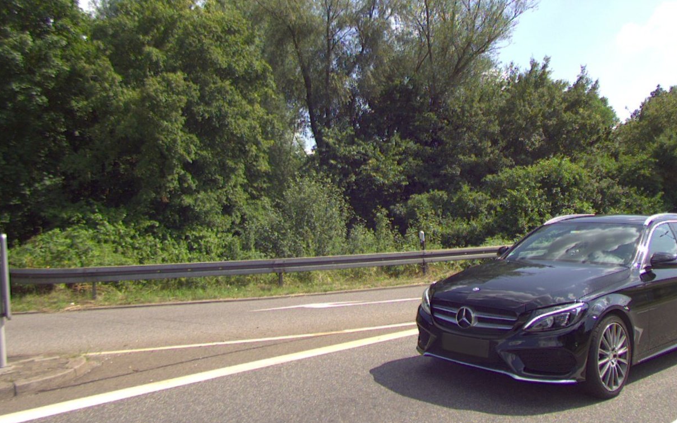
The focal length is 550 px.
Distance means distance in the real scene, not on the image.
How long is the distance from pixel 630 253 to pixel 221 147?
21.8 meters

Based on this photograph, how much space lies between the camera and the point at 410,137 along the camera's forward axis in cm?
3335

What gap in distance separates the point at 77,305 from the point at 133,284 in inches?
65.2

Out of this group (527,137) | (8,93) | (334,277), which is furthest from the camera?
(527,137)

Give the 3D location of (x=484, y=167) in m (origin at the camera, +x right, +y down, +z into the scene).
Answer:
(6.95, -2.01, 26.17)

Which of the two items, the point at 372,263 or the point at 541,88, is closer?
the point at 372,263

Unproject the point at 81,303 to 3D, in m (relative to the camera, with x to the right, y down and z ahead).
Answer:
(-5.34, 1.84, 11.65)

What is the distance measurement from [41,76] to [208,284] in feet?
33.4

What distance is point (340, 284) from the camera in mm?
13044

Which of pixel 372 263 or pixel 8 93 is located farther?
pixel 8 93

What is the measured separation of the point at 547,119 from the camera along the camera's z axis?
33.0 meters

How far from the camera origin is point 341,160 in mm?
29212

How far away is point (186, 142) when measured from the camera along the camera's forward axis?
60.3ft

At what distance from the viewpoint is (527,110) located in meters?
28.2

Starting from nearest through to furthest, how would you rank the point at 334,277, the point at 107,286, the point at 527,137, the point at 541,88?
the point at 107,286
the point at 334,277
the point at 527,137
the point at 541,88

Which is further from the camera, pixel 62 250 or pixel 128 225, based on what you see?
pixel 128 225

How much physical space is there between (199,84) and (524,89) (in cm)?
1735

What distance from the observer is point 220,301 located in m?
11.8

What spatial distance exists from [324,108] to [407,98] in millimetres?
5041

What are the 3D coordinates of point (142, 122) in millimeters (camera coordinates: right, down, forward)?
(-6096, -2664, 17353)

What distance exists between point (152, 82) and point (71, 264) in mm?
6151

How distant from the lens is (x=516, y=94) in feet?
93.4

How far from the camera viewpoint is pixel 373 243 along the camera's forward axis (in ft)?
61.5
